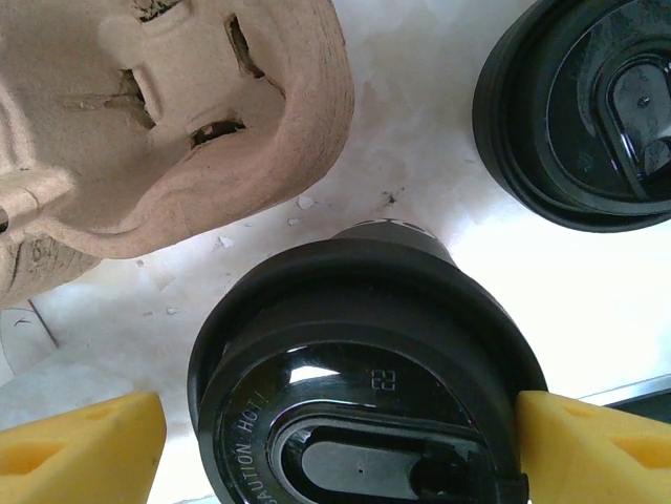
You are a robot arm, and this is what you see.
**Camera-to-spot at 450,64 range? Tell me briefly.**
The spot at 450,64 sits about 17.1 cm away.

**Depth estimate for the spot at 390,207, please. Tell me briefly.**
The spot at 390,207 sits about 19.3 cm away.

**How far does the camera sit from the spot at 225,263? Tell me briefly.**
About 21.7 cm.

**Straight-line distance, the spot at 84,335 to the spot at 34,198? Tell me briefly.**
14.8 cm

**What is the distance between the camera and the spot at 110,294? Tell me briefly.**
About 23.6 cm.

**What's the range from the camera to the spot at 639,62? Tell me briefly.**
12.4 cm, roughly.

